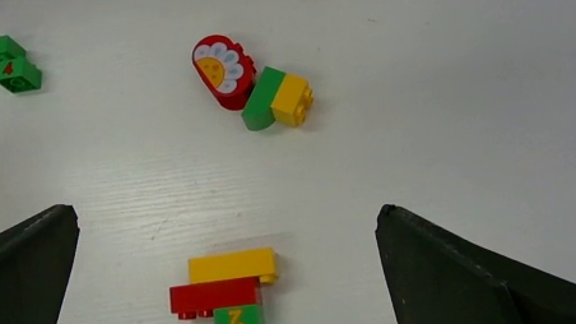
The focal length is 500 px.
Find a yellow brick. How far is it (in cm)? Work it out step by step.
Pixel: (249, 263)
Edges: (189, 265), (275, 265)
Apparent span = 275 - 189 = 86 px
Actual span: about 6.4 cm
Distance from the camera = focal length * actual span / apparent span = 500 * 6.4 / 86 = 37.2 cm
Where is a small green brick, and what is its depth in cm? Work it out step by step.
Pixel: (258, 115)
Edges: (252, 129), (280, 70)
Apparent span = sqrt((280 - 252)^2 + (129 - 70)^2) = 65 px
Actual span: about 5.3 cm
Distance from the camera = focal length * actual span / apparent span = 500 * 5.3 / 65 = 40.8 cm
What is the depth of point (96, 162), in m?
0.451
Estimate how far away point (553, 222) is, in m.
0.354
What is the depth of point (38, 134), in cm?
47.5
